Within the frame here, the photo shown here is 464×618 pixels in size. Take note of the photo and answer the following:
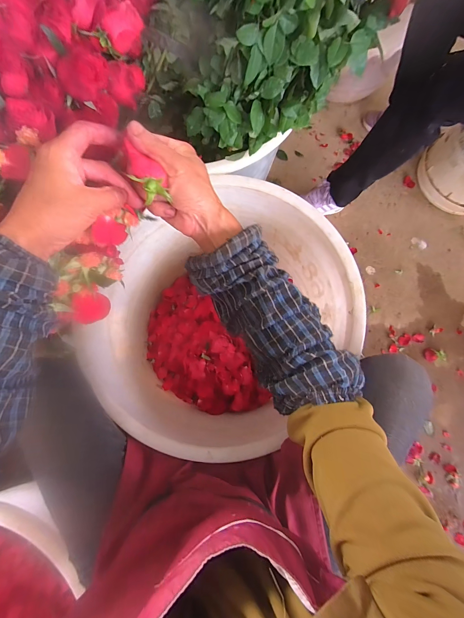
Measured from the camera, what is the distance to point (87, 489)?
16.01 inches

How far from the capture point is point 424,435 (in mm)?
826

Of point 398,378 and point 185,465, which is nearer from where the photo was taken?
point 398,378

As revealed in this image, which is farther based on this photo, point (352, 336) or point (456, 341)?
point (456, 341)

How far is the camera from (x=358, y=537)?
18.6 centimetres

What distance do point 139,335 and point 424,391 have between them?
2.052ft

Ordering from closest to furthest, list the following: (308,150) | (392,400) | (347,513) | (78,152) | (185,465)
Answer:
(347,513)
(78,152)
(392,400)
(185,465)
(308,150)

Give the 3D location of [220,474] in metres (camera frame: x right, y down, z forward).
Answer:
(-0.018, 0.274, 0.447)

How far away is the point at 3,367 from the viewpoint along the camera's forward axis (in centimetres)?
21.7

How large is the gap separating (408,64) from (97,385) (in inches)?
46.59

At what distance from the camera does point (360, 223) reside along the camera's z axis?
0.967m

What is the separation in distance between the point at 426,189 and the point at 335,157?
0.333 m

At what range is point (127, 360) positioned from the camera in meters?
0.624

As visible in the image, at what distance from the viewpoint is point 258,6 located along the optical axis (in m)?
0.442

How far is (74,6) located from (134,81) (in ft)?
0.243

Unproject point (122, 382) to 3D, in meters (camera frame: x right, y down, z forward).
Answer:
(-0.227, 0.152, 0.562)

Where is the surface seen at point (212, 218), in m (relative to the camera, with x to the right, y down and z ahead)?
(-0.020, -0.092, 0.278)

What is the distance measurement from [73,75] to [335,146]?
1.019 meters

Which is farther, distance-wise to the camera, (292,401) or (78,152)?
(292,401)

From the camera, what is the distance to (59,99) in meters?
0.273

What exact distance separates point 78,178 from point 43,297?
10.9 centimetres

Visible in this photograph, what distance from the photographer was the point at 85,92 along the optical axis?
26.9cm

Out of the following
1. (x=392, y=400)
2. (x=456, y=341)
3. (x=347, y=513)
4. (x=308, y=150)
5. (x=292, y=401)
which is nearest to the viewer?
(x=347, y=513)
